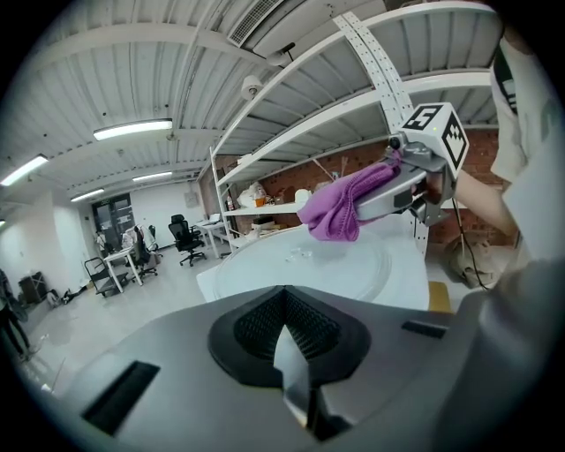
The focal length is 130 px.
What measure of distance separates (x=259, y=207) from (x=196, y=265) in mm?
2549

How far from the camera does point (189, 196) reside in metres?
4.851

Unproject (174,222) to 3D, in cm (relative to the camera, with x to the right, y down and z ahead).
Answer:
(-257.5, -0.3, 264.4)

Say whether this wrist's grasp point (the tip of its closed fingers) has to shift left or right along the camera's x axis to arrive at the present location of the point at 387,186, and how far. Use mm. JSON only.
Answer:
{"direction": "right", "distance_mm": 112}

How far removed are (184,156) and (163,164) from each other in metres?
0.816

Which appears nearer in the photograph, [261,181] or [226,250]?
[261,181]

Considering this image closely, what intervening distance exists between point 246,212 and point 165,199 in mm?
5274

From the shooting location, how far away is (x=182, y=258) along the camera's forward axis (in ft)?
10.126

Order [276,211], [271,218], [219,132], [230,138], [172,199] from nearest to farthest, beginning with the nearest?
[276,211] → [230,138] → [271,218] → [219,132] → [172,199]

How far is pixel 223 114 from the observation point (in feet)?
6.695

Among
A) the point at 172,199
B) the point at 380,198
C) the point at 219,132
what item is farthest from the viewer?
the point at 172,199

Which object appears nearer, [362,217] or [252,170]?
[362,217]

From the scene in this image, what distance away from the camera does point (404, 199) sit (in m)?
0.118

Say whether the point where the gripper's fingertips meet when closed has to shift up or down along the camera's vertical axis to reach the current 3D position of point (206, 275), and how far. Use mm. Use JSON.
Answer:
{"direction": "down", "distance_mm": 42}

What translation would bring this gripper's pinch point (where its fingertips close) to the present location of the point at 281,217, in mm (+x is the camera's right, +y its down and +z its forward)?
(-36, -118, 1750)

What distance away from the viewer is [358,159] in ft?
3.267

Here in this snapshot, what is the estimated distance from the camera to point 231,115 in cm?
212.9

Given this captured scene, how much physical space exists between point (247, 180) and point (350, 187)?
2.031 m

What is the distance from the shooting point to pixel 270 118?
1.101 m

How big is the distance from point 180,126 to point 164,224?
4029 mm

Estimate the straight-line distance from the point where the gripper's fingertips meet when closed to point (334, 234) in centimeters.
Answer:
6.6

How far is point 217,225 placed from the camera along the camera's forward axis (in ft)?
9.034

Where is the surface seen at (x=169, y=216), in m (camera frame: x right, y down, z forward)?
(-4.519, -0.215, 4.333)

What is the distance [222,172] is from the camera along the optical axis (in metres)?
1.868

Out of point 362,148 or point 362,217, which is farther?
point 362,148

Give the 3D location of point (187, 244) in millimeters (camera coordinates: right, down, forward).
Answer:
(-2248, 539, 2724)

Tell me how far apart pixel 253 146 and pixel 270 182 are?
0.572 metres
